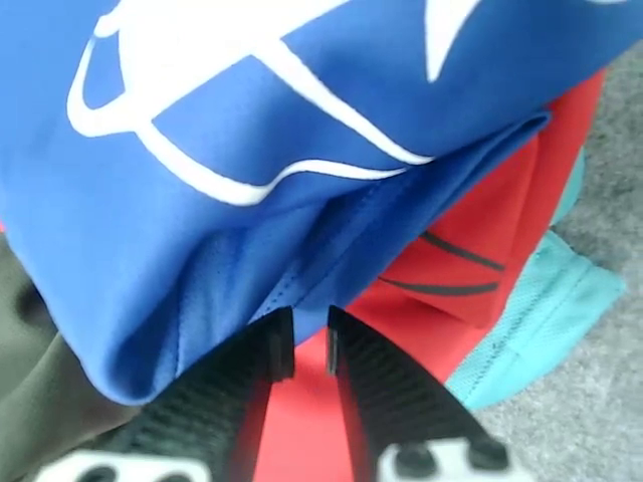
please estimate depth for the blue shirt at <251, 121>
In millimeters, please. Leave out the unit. 65
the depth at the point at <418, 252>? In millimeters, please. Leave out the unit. 124
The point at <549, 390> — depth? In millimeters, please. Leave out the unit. 183
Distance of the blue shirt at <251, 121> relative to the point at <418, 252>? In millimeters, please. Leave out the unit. 73
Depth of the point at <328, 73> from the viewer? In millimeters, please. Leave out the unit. 66
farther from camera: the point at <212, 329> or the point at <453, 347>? point at <453, 347>
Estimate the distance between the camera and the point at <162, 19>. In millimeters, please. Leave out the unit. 65
